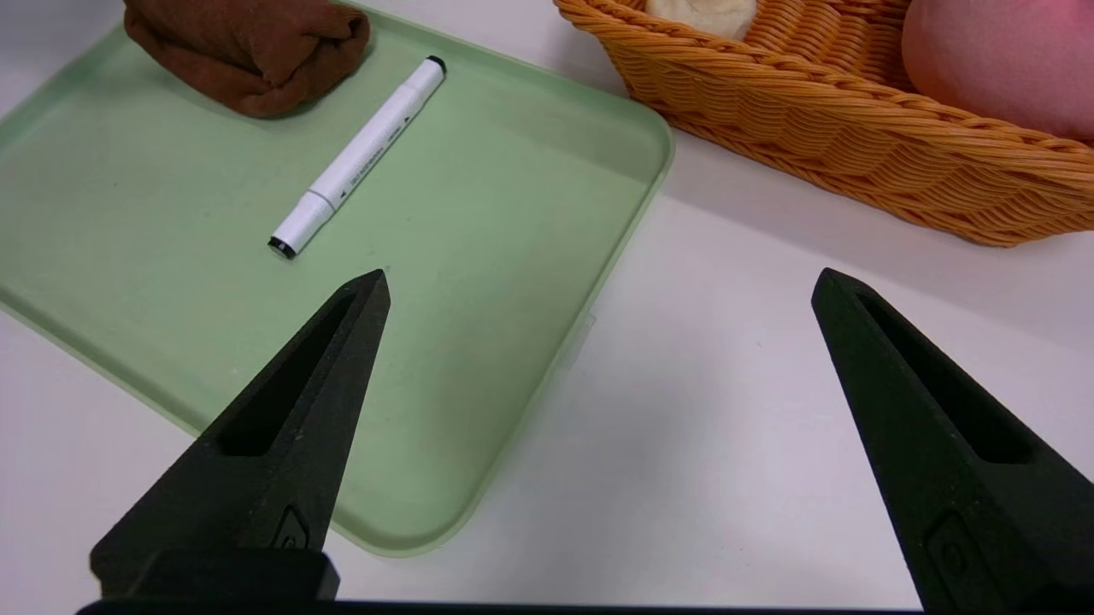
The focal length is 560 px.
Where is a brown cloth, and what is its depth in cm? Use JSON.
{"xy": [260, 52], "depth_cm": 30.0}
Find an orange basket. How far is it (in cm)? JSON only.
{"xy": [799, 96], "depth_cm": 22.6}
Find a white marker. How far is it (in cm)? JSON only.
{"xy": [325, 197], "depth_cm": 29.6}
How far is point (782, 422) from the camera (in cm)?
25.1
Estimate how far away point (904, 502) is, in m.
0.083
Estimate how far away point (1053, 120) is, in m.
0.246
